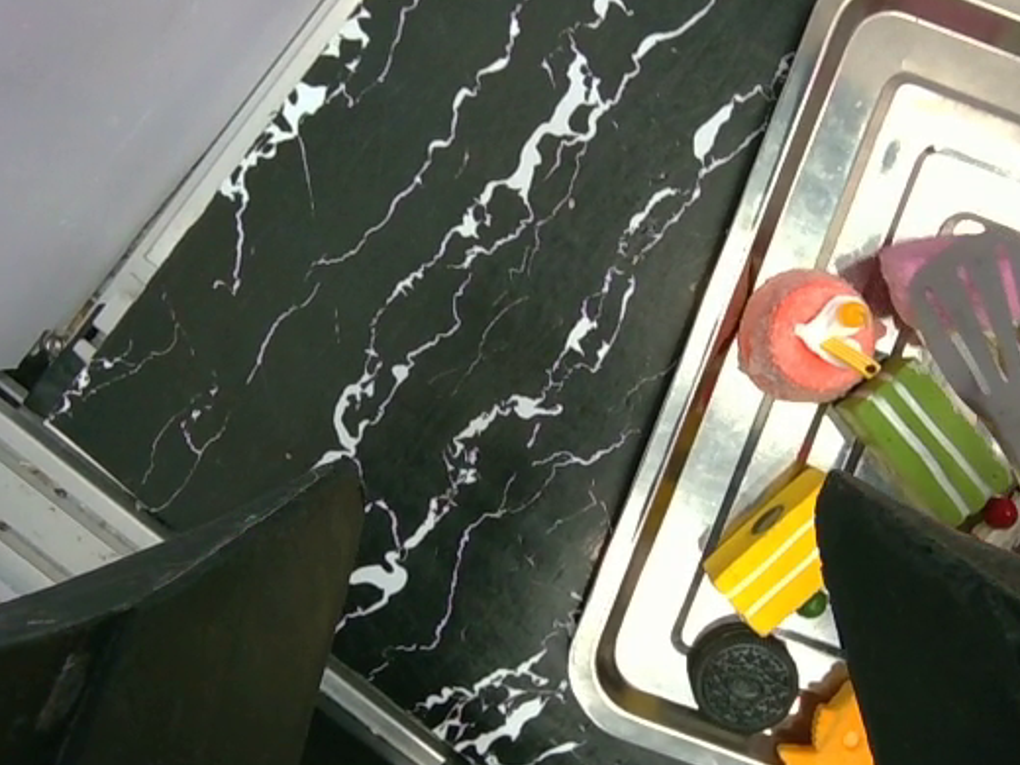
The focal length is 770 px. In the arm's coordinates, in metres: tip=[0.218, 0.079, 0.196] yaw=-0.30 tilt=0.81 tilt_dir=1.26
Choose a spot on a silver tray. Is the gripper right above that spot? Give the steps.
Silver tray: pixel (950, 102)
Going straight down, the gripper lands at: (590, 407)
Offset right in the picture ≈ 0.150 m
Offset up in the picture ≈ 0.128 m
Picture right, in the arm's axes = (cos(yaw), sin(yaw)) = (cos(-0.30), sin(-0.30)) = (0.955, -0.296)
Picture up, in the arm's axes = (-sin(yaw), cos(yaw)) = (0.296, 0.955)
Move = offset right · picture right + offset up · picture up = 0.150 · (0.955, -0.296) + 0.128 · (0.296, 0.955) = (0.181, 0.078) m
Target = tip + move = (0.218, 0.079) + (0.181, 0.078) = (0.399, 0.157) m
Length of the move = √(0.181² + 0.078²) = 0.197 m
Lined up (within 0.02 m)? 0.197 ≥ 0.02, so no
